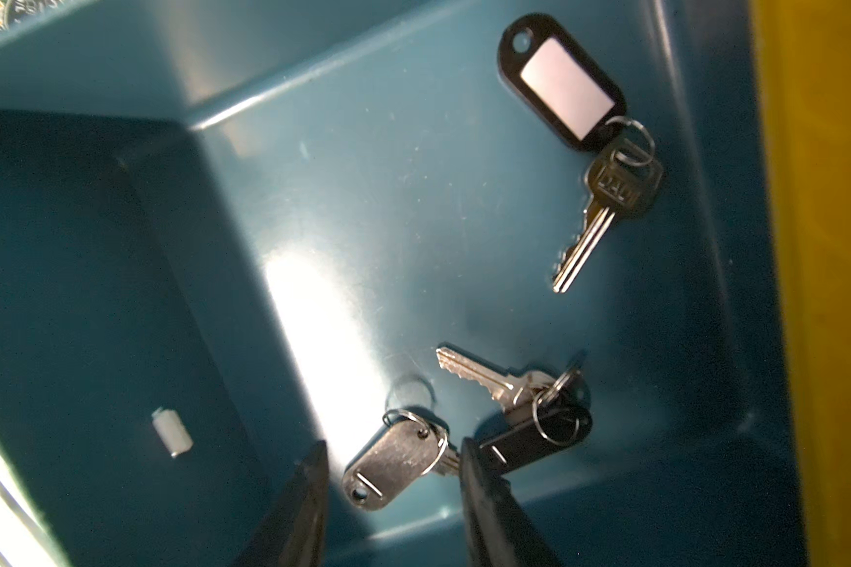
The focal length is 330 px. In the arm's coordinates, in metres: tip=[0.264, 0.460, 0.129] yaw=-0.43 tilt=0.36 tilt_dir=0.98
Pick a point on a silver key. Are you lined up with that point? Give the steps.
Silver key: pixel (476, 373)
Going straight down, the gripper lands at: (381, 406)
Error right in the picture ≈ 0.038 m
Error up in the picture ≈ 0.014 m
Picture right, in the arm's axes = (cos(yaw), sin(yaw)) = (cos(-0.43), sin(-0.43)) = (0.909, -0.417)
Picture up, in the arm's axes = (-sin(yaw), cos(yaw)) = (0.417, 0.909)
Move = error right × picture right + error up × picture up = 0.038 × (0.909, -0.417) + 0.014 × (0.417, 0.909) = (0.040, -0.003) m
Goal = tip + move = (0.264, 0.460) + (0.040, -0.003) = (0.304, 0.457) m
Length of the move = √(0.040² + (-0.003)²) = 0.040 m
Lined up (within 0.02 m)? 0.040 ≥ 0.02, so no
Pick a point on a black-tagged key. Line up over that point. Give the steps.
Black-tagged key: pixel (387, 465)
Going straight down, the gripper lands at: (381, 406)
Error right in the picture ≈ 0.003 m
Error up in the picture ≈ -0.024 m
Picture right, in the arm's axes = (cos(yaw), sin(yaw)) = (cos(-0.43), sin(-0.43)) = (0.909, -0.417)
Picture up, in the arm's axes = (-sin(yaw), cos(yaw)) = (0.417, 0.909)
Move = error right × picture right + error up × picture up = 0.003 × (0.909, -0.417) + (-0.024) × (0.417, 0.909) = (-0.007, -0.023) m
Goal = tip + move = (0.264, 0.460) + (-0.007, -0.023) = (0.257, 0.437) m
Length of the move = √((-0.007)² + (-0.023)²) = 0.024 m
Lined up to begin with (within 0.02 m)? 0.024 ≥ 0.02, so no
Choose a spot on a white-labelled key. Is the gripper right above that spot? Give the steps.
White-labelled key: pixel (623, 186)
Going straight down, the gripper lands at: (381, 406)
Error right in the picture ≈ 0.081 m
Error up in the picture ≈ 0.080 m
Picture right, in the arm's axes = (cos(yaw), sin(yaw)) = (cos(-0.43), sin(-0.43)) = (0.909, -0.417)
Picture up, in the arm's axes = (-sin(yaw), cos(yaw)) = (0.417, 0.909)
Move = error right × picture right + error up × picture up = 0.081 × (0.909, -0.417) + 0.080 × (0.417, 0.909) = (0.107, 0.039) m
Goal = tip + move = (0.264, 0.460) + (0.107, 0.039) = (0.371, 0.499) m
Length of the move = √(0.107² + 0.039²) = 0.114 m
Lined up (within 0.02 m)? 0.114 ≥ 0.02, so no
